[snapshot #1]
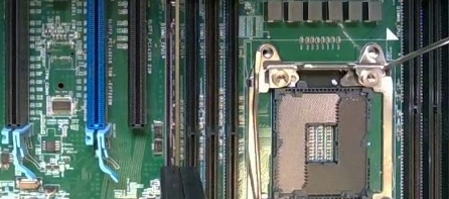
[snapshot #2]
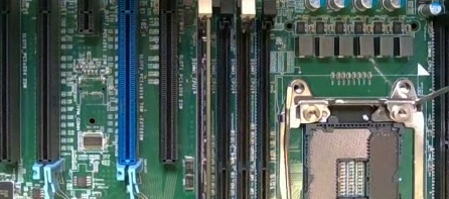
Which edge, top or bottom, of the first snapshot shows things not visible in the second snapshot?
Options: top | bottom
bottom
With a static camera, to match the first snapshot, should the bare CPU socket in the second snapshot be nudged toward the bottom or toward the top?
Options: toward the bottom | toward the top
toward the top
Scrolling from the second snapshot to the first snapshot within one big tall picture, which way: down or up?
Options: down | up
down
